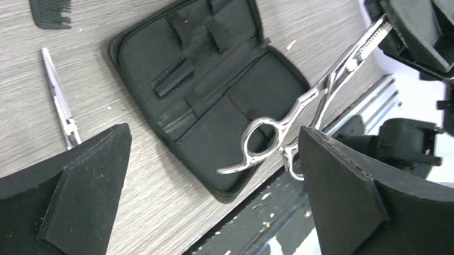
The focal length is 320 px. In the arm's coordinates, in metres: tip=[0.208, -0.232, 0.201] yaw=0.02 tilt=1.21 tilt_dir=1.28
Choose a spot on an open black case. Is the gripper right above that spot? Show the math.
Open black case: pixel (201, 74)
Going straight down, the gripper lands at: (81, 149)
Error right in the image: about 0.125 m
Error up in the image: about 0.091 m
Image right, in the arm's axes = (cos(yaw), sin(yaw)) = (cos(0.02), sin(0.02)) = (1.000, 0.020)
Image up, in the arm's axes = (-sin(yaw), cos(yaw)) = (-0.020, 1.000)
Move = error right * image right + error up * image up = 0.125 * (1.000, 0.020) + 0.091 * (-0.020, 1.000) = (0.123, 0.093) m
Target = tip + move = (0.208, -0.232) + (0.123, 0.093) = (0.331, -0.139) m
Distance to move = sqrt(0.123^2 + 0.093^2) = 0.154 m
Lined up (within 0.02 m)? 0.154 >= 0.02, so no
